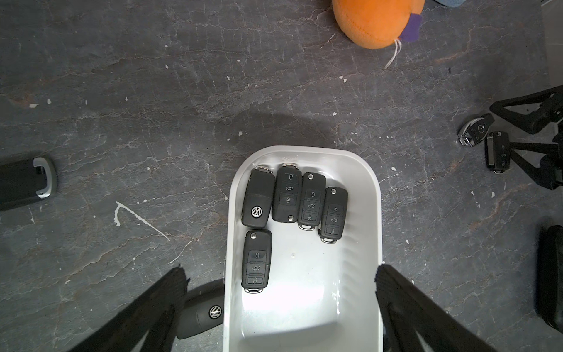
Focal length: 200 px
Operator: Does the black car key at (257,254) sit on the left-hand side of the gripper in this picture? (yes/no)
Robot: yes
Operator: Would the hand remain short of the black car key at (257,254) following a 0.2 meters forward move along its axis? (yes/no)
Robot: no
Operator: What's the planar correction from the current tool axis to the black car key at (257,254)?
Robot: 0.028 meters to the left / 0.099 meters down
